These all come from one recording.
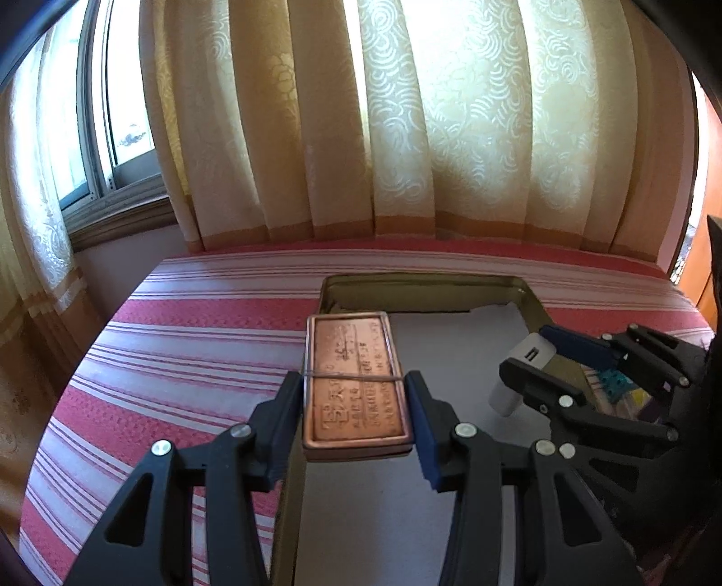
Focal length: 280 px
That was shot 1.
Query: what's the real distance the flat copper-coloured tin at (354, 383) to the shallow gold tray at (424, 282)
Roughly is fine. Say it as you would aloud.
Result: seventeen centimetres
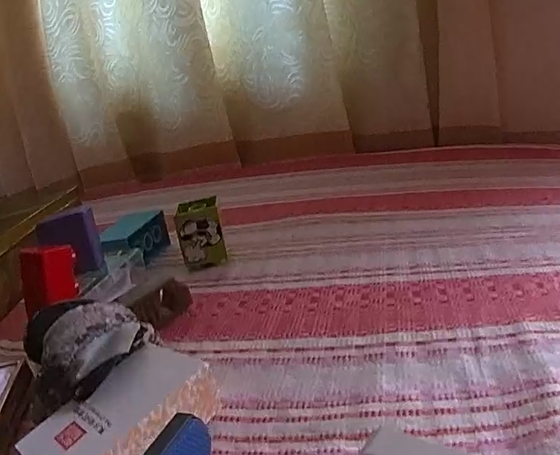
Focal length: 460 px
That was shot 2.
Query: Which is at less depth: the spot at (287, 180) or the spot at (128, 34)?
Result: the spot at (287, 180)
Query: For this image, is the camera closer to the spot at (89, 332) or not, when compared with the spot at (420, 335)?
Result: yes
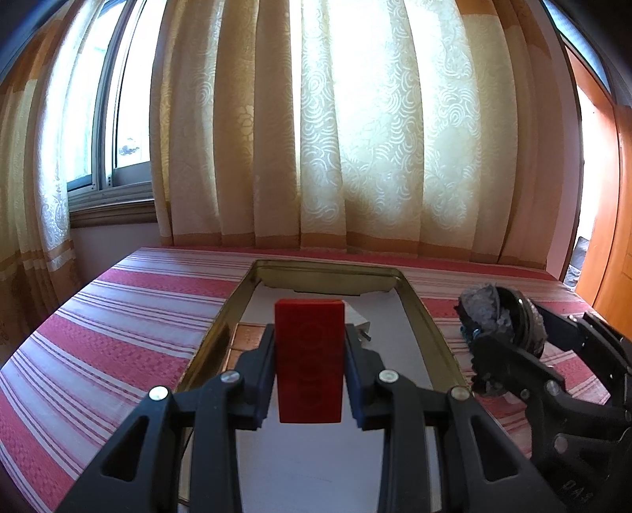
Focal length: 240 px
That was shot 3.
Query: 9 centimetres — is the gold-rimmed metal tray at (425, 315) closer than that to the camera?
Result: no
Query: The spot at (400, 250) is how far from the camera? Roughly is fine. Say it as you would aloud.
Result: forty-nine centimetres
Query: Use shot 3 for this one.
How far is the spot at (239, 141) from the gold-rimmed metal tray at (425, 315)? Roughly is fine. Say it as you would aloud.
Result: forty-two centimetres
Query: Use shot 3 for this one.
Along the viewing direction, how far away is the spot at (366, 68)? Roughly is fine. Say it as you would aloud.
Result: thirty-four centimetres
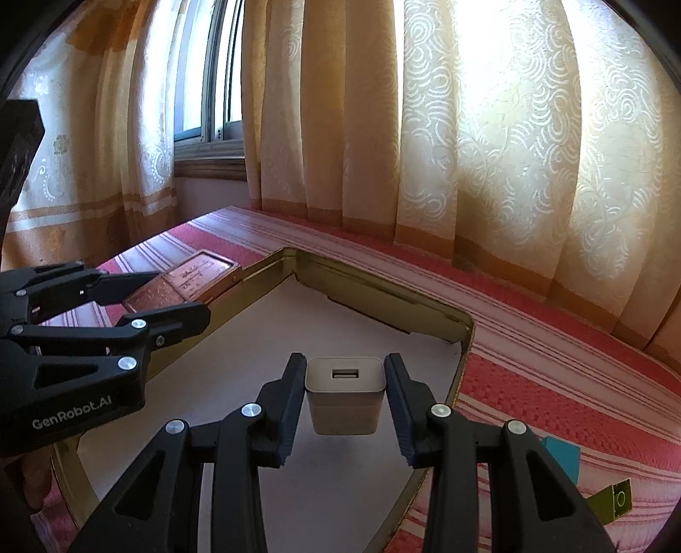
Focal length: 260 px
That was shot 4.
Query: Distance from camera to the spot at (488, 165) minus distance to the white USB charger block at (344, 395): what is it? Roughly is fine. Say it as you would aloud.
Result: eighteen centimetres
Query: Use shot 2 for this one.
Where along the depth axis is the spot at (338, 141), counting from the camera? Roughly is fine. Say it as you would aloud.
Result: fifty-nine centimetres
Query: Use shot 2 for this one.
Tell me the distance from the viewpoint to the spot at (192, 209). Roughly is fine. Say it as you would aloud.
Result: thirty-one centimetres
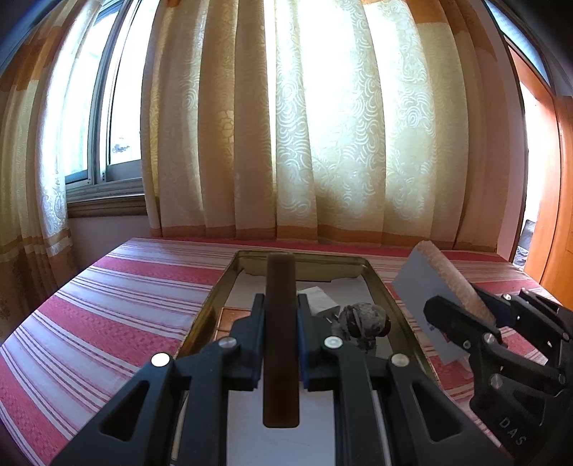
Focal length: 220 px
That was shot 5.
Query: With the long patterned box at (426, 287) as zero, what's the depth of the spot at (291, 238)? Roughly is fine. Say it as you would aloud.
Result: thirty-nine centimetres
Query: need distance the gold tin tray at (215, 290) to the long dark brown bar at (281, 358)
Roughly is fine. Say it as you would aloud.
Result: sixteen centimetres
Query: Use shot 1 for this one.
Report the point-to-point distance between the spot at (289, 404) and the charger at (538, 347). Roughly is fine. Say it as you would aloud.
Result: fifteen centimetres
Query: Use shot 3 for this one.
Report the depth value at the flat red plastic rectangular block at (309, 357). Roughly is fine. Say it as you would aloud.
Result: ten centimetres
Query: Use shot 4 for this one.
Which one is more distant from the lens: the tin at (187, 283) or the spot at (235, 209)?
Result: the spot at (235, 209)
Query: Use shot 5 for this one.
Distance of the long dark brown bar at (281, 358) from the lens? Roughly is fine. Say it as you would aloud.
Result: nine centimetres
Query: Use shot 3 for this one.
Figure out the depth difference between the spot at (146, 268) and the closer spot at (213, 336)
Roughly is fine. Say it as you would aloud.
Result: twenty centimetres
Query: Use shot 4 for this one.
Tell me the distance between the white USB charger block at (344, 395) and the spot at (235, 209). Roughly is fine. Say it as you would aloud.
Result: fifty-three centimetres
